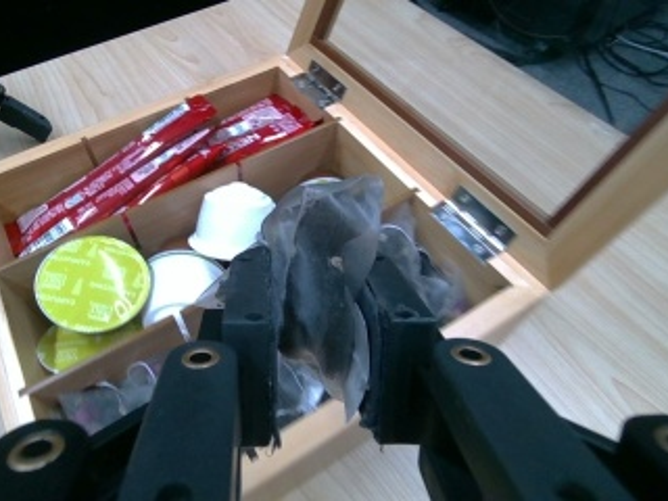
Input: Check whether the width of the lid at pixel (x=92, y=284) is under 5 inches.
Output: Yes
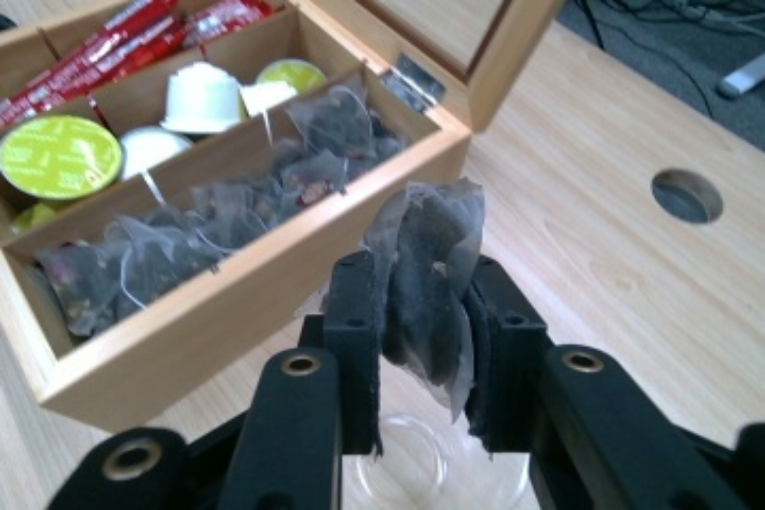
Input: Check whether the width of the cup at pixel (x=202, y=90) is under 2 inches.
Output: Yes
